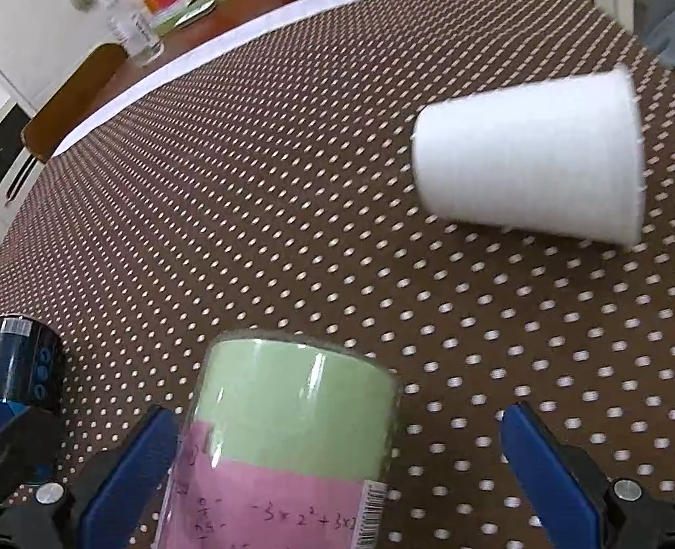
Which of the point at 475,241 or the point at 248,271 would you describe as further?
the point at 248,271

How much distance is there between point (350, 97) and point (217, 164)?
0.113 m

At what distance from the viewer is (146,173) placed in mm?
348

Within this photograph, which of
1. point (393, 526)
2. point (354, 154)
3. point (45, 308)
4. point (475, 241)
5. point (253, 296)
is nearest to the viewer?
point (393, 526)

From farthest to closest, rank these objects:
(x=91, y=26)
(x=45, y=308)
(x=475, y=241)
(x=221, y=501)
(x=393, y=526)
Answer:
(x=91, y=26) → (x=45, y=308) → (x=475, y=241) → (x=393, y=526) → (x=221, y=501)

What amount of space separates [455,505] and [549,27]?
13.12 inches

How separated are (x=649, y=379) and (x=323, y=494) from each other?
4.89 inches

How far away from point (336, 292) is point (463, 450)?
0.304 feet

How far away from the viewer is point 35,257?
0.379m

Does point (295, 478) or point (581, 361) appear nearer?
point (295, 478)

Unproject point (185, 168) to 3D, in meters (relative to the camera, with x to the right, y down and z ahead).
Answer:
(-0.128, -0.090, 0.318)

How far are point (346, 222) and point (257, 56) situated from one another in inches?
11.89

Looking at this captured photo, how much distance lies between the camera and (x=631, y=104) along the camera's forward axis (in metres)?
0.098

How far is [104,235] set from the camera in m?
0.322

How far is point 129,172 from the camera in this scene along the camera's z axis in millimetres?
370

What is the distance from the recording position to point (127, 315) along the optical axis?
9.72 inches

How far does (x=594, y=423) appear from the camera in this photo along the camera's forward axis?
0.117 m

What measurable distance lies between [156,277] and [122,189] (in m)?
0.161

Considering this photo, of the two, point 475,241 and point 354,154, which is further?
point 354,154

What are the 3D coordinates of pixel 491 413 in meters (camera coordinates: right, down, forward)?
(0.057, 0.050, 0.136)

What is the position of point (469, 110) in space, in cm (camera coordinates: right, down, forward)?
(5.1, -6.4, 14.3)

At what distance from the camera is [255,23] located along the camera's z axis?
0.484m

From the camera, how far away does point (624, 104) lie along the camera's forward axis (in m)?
0.099
